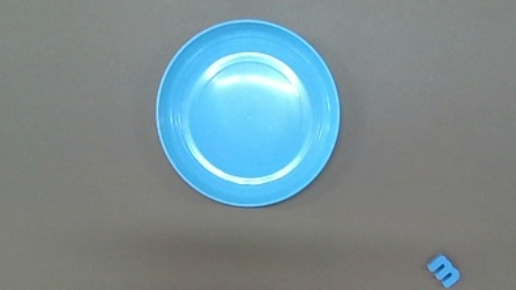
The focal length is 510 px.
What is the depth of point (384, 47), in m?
0.550
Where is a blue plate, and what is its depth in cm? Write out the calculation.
Position in the image: (247, 106)
Endpoints: (248, 20), (248, 205)
Size in pixels = 205 - 20 = 185 px
Physical size ≈ 19.7 cm
Distance from the camera = focal length × physical size / size in pixels = 510 × 19.7 / 185 = 54.3 cm
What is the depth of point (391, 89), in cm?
55.9
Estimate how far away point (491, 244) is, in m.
0.589
